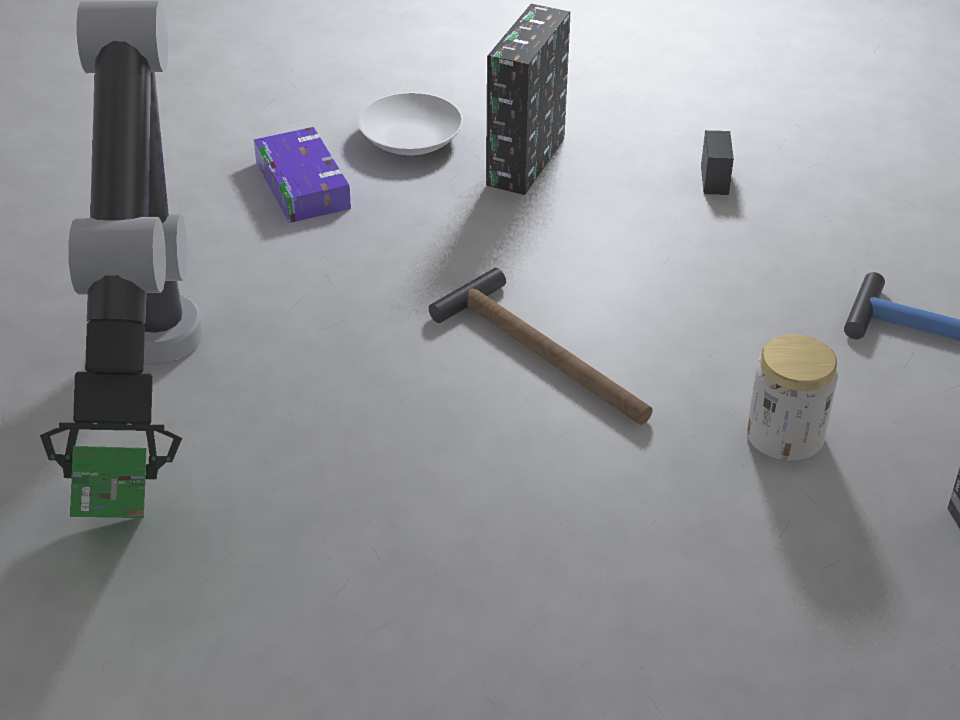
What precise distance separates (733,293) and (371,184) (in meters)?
0.536

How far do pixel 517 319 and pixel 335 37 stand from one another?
31.18 inches

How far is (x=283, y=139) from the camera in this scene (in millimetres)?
2174

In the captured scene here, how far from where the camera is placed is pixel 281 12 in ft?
8.319

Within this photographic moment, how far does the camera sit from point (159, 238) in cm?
161.4

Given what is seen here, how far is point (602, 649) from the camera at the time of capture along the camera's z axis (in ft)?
5.076

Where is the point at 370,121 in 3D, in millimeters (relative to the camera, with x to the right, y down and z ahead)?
(-160, -348, 2249)

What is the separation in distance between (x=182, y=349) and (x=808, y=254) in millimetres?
827

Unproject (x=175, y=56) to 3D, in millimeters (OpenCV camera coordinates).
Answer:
(-480, -478, 2426)

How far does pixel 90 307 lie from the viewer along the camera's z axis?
5.200ft

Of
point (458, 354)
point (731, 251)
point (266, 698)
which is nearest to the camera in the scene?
point (266, 698)

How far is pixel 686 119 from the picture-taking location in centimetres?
229.5

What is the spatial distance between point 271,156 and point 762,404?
0.811 m

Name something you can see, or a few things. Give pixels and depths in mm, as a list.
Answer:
- bowl [410,122]: 2277 mm
- hammer [536,341]: 1872 mm

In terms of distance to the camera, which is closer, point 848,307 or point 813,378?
point 813,378

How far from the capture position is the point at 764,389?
5.583 ft

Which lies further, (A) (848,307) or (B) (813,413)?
(A) (848,307)

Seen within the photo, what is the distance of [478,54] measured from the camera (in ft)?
7.992
